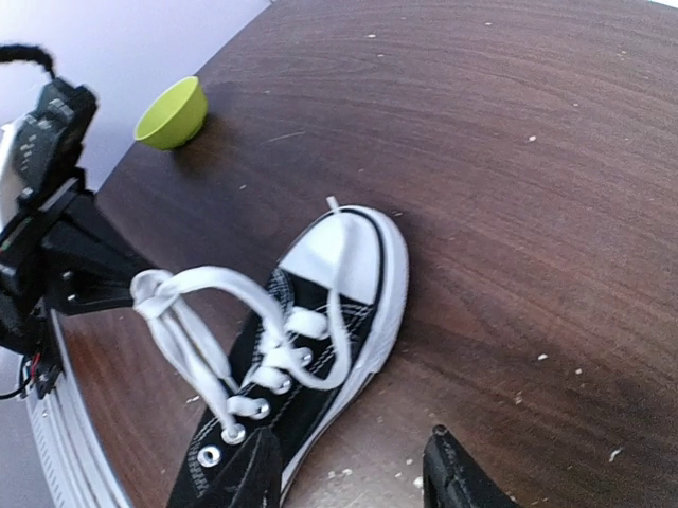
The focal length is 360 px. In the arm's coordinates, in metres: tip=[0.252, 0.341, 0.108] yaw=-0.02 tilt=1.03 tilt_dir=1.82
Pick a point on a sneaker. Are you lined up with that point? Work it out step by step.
Sneaker: pixel (319, 333)
Where the gripper would land if it went straight down: (424, 445)
Gap right in the picture: about -0.035 m
Gap up in the picture: about 0.054 m
Picture right, in the arm's axes = (cos(yaw), sin(yaw)) = (cos(-0.02), sin(-0.02)) = (1.000, -0.020)
Picture up, in the arm's axes = (-sin(yaw), cos(yaw)) = (0.020, 1.000)
Move = gap right * picture right + gap up * picture up = -0.035 * (1.000, -0.020) + 0.054 * (0.020, 1.000) = (-0.034, 0.055) m
Goal = tip + move = (0.252, 0.341) + (-0.034, 0.055) = (0.218, 0.396) m
Distance to move = sqrt((-0.034)^2 + 0.055^2) = 0.065 m
Lined up (within 0.02 m)? 0.065 >= 0.02, so no
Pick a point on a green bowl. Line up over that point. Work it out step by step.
Green bowl: pixel (175, 116)
Where the gripper would land if it went straight down: (424, 445)
Gap right in the picture: about -0.234 m
Gap up in the picture: about 0.336 m
Picture right, in the arm's axes = (cos(yaw), sin(yaw)) = (cos(-0.02), sin(-0.02)) = (1.000, -0.020)
Picture up, in the arm's axes = (-sin(yaw), cos(yaw)) = (0.020, 1.000)
Move = gap right * picture right + gap up * picture up = -0.234 * (1.000, -0.020) + 0.336 * (0.020, 1.000) = (-0.227, 0.341) m
Goal = tip + move = (0.252, 0.341) + (-0.227, 0.341) = (0.025, 0.682) m
Distance to move = sqrt((-0.227)^2 + 0.341^2) = 0.410 m
Lined up before moving (within 0.02 m)? 0.410 >= 0.02, so no
